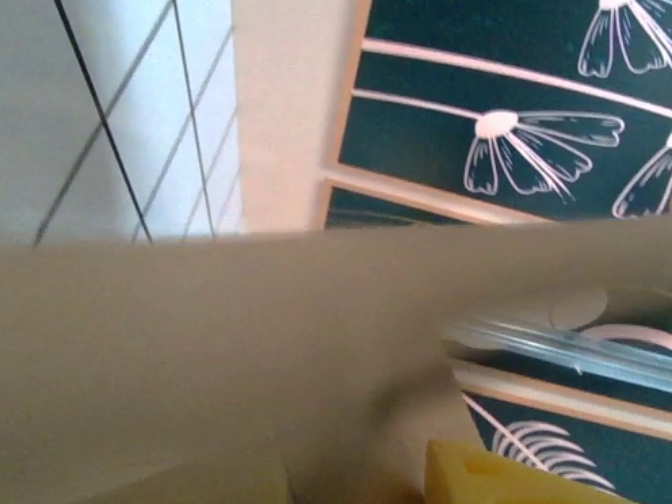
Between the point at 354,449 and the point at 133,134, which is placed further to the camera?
the point at 133,134

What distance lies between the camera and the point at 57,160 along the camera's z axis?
0.245 metres

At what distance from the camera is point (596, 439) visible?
0.782 meters

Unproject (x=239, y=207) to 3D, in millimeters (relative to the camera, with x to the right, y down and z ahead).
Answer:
(-124, -56, 696)

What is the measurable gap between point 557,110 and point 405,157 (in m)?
0.156

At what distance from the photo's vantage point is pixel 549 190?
0.552 metres

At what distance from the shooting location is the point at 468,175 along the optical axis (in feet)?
1.842

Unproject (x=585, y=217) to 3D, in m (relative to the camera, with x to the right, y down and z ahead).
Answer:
(0.272, -0.037, 0.577)

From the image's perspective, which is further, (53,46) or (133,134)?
(133,134)

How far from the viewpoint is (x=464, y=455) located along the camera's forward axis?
3.17 inches

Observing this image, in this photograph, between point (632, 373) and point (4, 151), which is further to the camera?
point (632, 373)

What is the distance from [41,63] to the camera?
0.216 meters

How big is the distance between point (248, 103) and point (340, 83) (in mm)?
103

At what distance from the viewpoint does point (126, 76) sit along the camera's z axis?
0.291 metres

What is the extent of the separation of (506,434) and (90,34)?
74.6cm

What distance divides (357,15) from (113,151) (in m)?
0.230

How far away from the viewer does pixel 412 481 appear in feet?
0.303

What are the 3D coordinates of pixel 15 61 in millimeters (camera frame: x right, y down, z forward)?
(-118, -70, 200)

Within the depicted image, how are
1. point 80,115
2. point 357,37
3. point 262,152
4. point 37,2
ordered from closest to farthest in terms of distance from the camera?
point 37,2 → point 80,115 → point 357,37 → point 262,152

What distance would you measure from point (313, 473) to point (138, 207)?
300 mm

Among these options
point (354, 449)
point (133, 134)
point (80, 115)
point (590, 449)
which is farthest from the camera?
point (590, 449)

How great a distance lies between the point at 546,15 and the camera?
0.390m

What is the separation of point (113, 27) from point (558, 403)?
0.780 m
